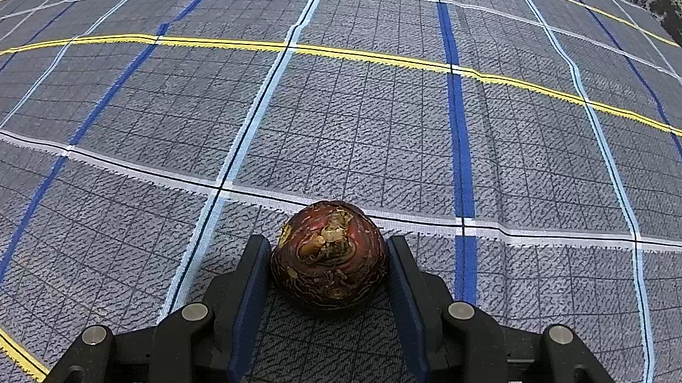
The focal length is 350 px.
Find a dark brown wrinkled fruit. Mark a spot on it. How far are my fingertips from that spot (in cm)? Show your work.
Where the fingertips would meet: at (324, 251), depth ≈ 12.9 cm
Dark brown wrinkled fruit: at (328, 262), depth ≈ 10.0 cm
Forward = object depth - fingertip depth = 10.0 - 12.9 = -2.9 cm
Right of the fingertips ≈ 0.1 cm
Down from the fingertips ≈ -0.5 cm
Distance = √(forward² + right² + down²) = √((-2.9)² + 0.1² + (-0.5)²) = 2.9 cm
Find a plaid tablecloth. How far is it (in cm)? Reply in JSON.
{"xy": [384, 112], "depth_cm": 17.3}
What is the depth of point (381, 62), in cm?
20.2
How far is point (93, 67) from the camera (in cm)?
21.2
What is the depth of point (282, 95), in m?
0.183
